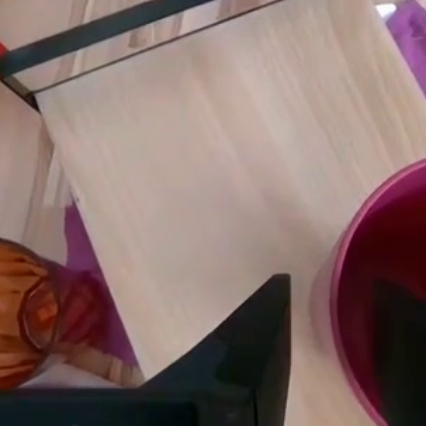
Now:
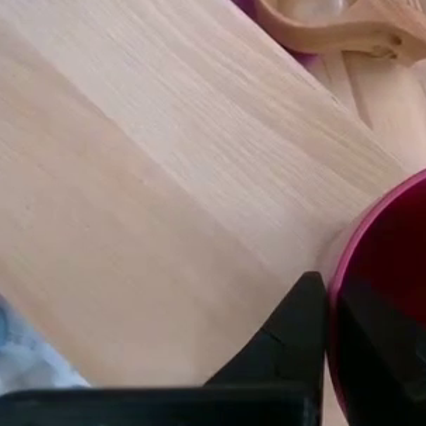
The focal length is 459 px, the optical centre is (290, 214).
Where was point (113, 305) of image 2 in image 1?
out of view
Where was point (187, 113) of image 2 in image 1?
out of view
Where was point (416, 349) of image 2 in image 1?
on the gripper
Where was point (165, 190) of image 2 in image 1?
out of view
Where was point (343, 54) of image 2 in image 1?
out of view
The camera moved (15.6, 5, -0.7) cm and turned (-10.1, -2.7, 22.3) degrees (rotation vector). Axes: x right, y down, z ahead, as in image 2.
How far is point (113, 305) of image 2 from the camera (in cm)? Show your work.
Same point in image 1: out of view, so can't triangulate
Depth ≈ 23.6 cm
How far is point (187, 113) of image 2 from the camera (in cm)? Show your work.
Same point in image 1: out of view, so can't triangulate
Depth ≈ 23.8 cm
